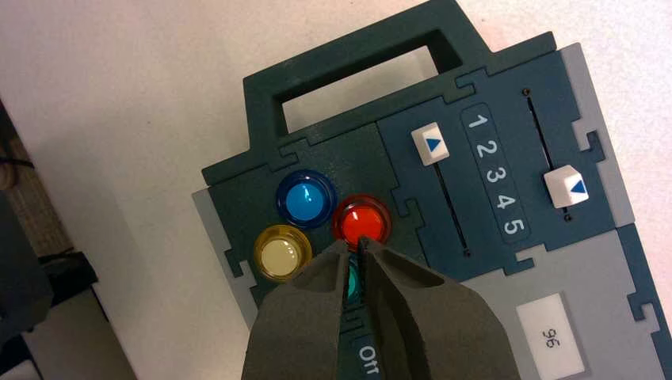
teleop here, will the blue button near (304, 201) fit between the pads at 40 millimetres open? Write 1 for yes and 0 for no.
1
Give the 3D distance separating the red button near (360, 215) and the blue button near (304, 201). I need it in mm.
about 30 millimetres
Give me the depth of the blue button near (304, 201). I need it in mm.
about 178 millimetres
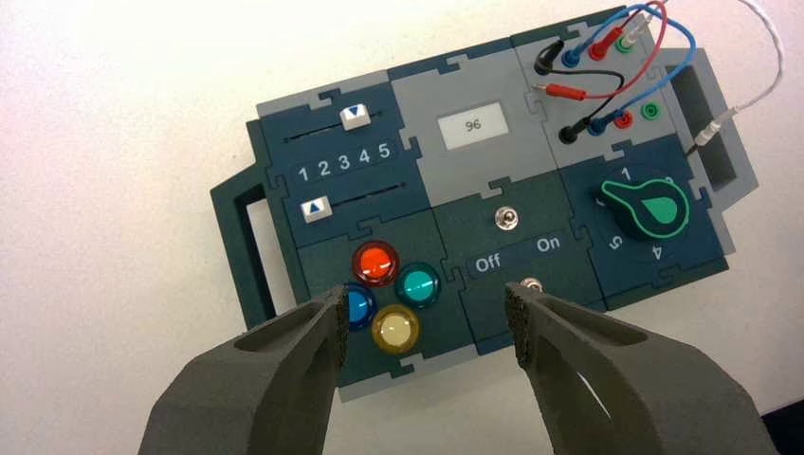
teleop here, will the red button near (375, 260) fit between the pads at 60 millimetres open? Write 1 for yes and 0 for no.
1
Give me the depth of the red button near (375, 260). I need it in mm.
about 282 millimetres
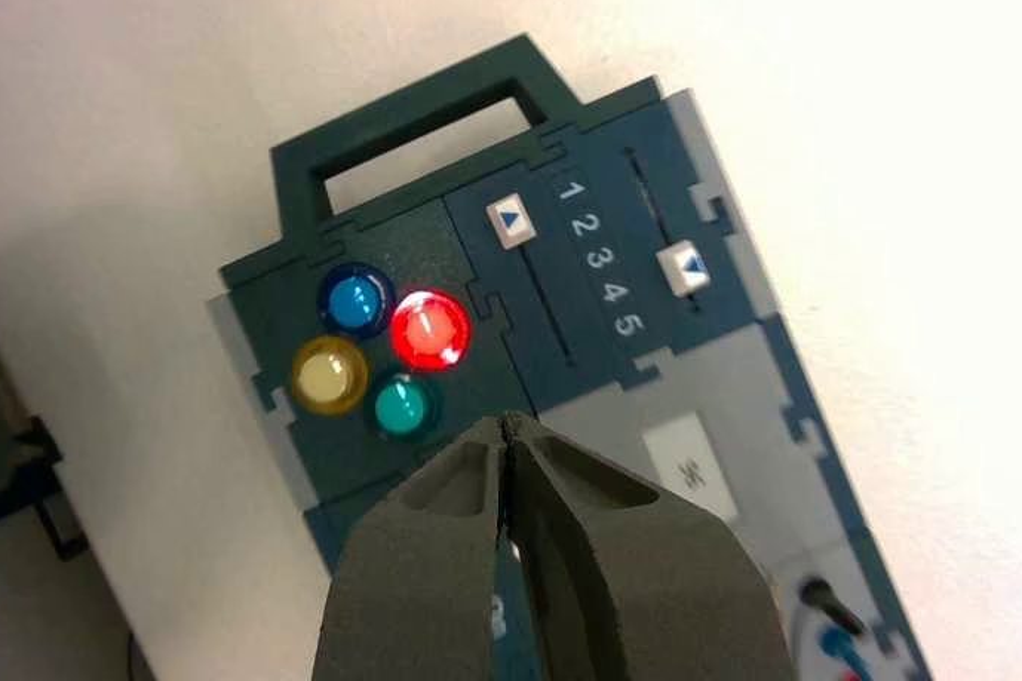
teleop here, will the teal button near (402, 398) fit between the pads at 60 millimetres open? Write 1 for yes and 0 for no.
1
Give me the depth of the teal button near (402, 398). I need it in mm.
about 259 millimetres
